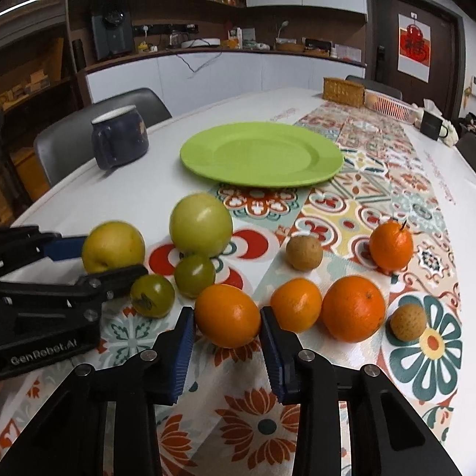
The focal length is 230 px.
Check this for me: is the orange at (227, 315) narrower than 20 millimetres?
no
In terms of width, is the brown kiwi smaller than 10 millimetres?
no
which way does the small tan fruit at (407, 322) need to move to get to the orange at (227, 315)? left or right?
left
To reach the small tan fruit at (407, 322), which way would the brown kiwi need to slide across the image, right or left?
right
